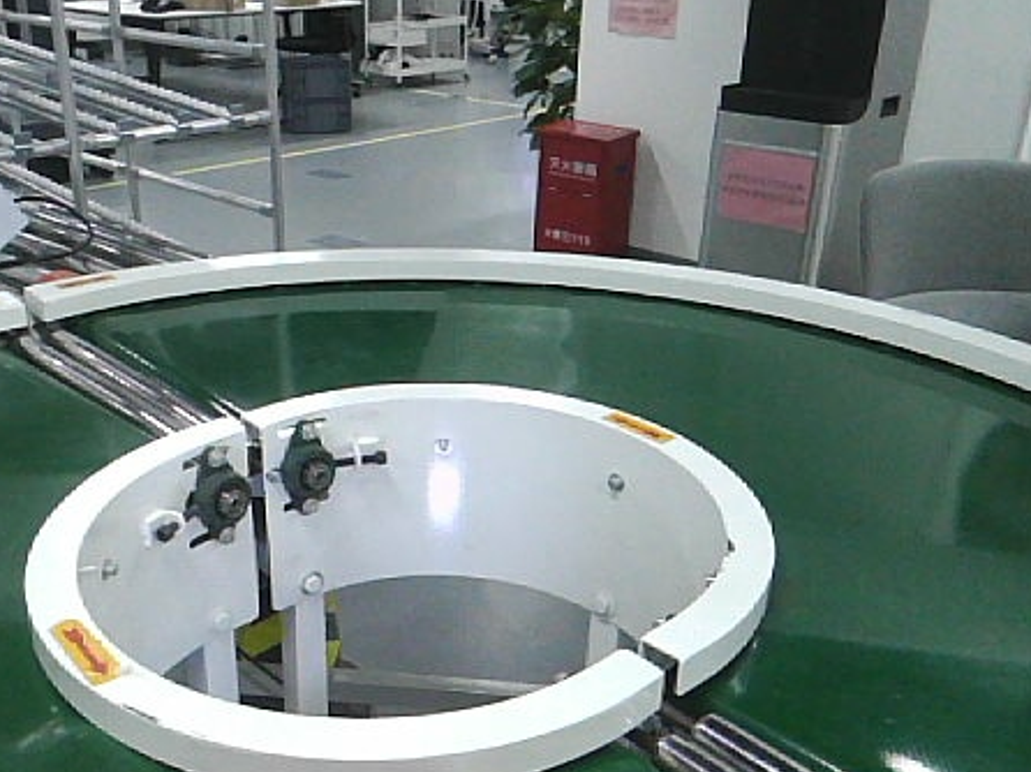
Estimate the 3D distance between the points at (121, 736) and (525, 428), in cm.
60.1
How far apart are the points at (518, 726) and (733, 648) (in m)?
0.207
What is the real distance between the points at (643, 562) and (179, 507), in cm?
47.4
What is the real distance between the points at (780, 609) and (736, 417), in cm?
39.9
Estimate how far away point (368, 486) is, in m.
1.271
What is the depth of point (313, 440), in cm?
121.1
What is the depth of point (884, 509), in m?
1.114
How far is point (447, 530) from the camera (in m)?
1.311
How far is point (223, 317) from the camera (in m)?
1.666
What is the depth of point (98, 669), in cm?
80.3
